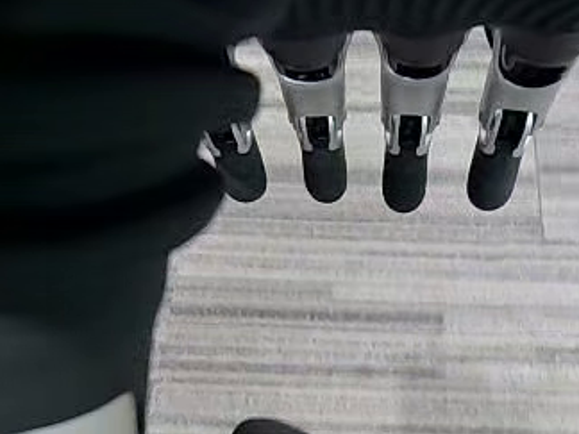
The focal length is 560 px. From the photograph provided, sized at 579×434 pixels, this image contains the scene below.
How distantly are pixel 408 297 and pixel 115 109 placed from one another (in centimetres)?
61.6

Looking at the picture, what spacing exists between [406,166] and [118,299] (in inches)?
5.76

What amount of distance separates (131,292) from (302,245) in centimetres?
62.8

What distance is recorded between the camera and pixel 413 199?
8.24 inches

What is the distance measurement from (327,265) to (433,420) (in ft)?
0.73

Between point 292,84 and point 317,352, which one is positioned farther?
point 317,352

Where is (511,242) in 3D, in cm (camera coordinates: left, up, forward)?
(-27.4, -2.8, 67.5)

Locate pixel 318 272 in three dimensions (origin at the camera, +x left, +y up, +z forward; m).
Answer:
(-0.035, -0.066, 0.675)

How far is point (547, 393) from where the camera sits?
0.57 meters

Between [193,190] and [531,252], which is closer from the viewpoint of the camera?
[193,190]

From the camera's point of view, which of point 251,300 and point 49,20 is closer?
point 49,20

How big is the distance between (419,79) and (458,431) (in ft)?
1.63

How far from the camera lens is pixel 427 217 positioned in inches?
27.73

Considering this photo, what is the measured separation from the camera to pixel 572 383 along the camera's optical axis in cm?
57.2

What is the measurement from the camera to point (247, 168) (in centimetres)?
17.9

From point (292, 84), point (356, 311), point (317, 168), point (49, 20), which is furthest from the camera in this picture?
point (356, 311)

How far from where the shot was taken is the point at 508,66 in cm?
12.8

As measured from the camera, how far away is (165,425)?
0.59 metres

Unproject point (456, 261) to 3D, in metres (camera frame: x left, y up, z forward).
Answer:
(-0.202, -0.052, 0.667)

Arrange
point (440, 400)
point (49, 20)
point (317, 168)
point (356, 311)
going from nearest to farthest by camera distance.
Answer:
point (49, 20), point (317, 168), point (440, 400), point (356, 311)

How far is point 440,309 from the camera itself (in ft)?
2.08

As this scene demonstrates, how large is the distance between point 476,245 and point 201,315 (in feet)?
1.12

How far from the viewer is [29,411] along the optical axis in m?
0.07
